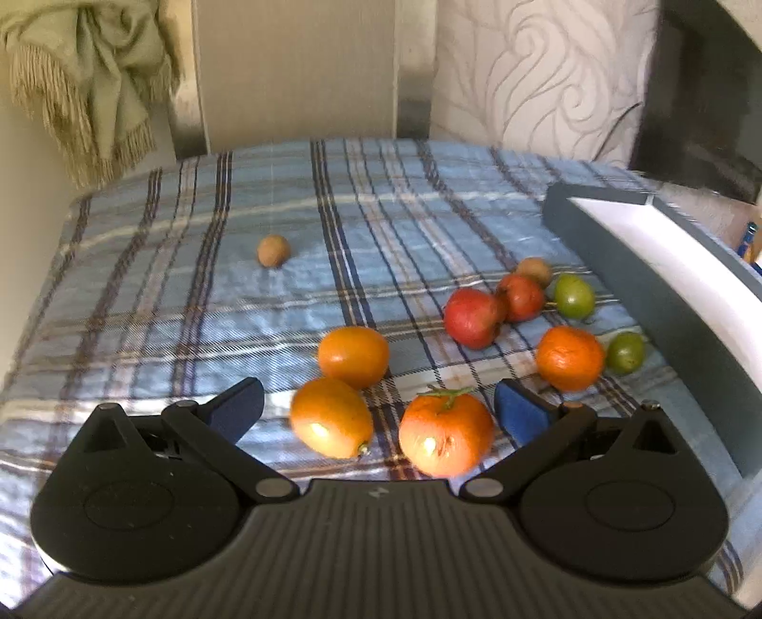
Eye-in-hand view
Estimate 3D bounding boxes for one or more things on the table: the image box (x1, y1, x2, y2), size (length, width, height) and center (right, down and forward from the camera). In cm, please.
- red fruit: [444, 289, 504, 349], [3.1, 2.1, 2.6], [4.9, 0.9, 19.2] cm

